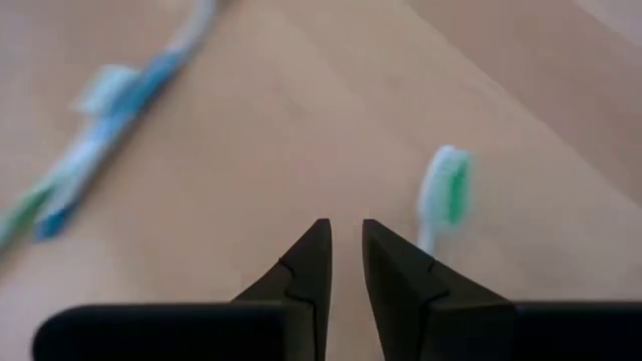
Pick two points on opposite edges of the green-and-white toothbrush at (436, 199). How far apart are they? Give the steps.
Actual span ≈ 2.0 cm
Endpoints: (419, 195), (468, 206)
Apparent span = √((468 − 419)² + (206 − 195)²) = 50 px
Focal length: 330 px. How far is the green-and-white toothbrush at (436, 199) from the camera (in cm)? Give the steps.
Distance = focal length × actual span ÷ apparent span = 330 × 2.0 ÷ 50 = 13.2 cm
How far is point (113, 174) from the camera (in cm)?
17.4
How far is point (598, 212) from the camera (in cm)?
12.3
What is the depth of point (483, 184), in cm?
13.4
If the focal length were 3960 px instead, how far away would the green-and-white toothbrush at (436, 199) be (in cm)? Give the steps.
Distance = focal length × actual span ÷ apparent span = 3960 × 2.0 ÷ 50 = 158.4 cm
